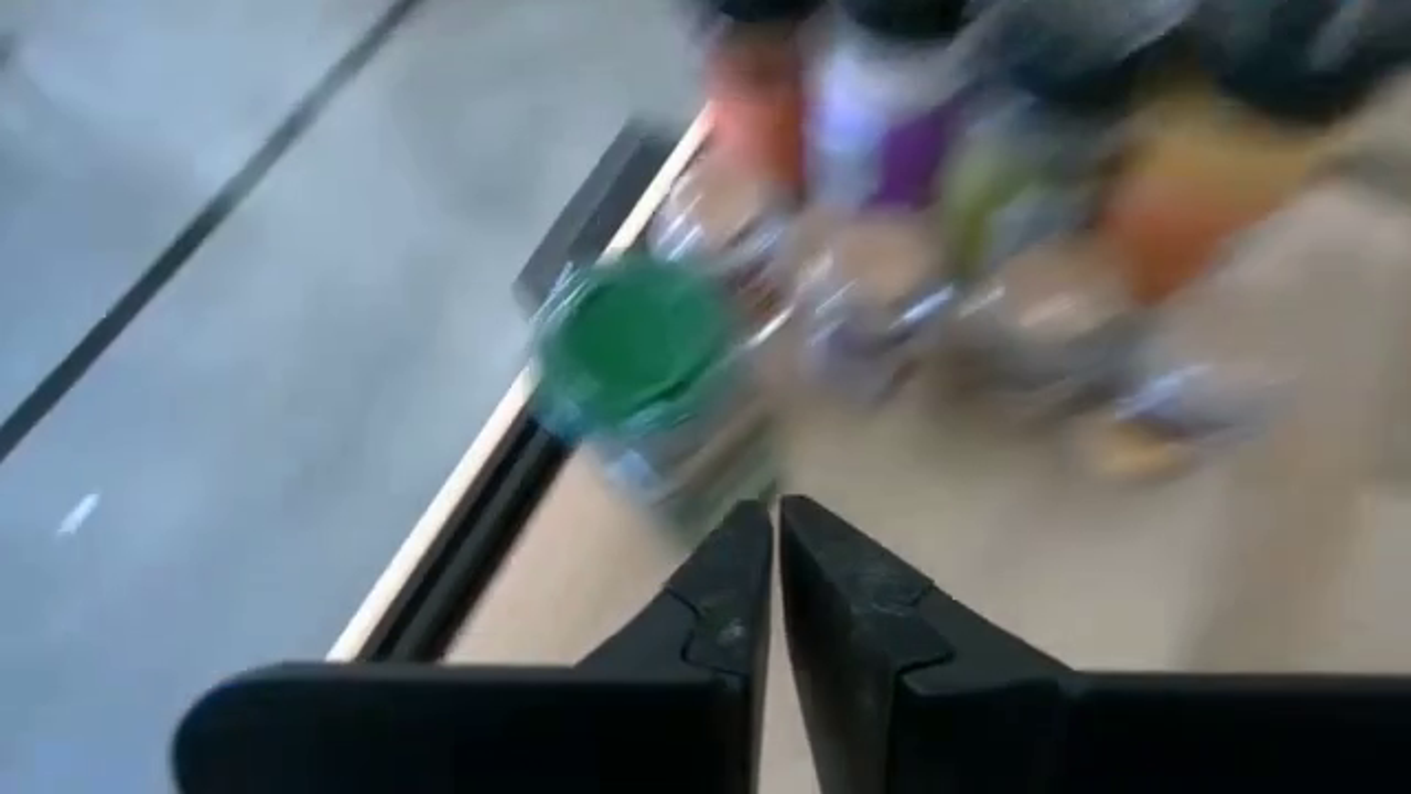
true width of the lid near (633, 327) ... 0.04 meters
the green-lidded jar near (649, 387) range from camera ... 0.14 meters
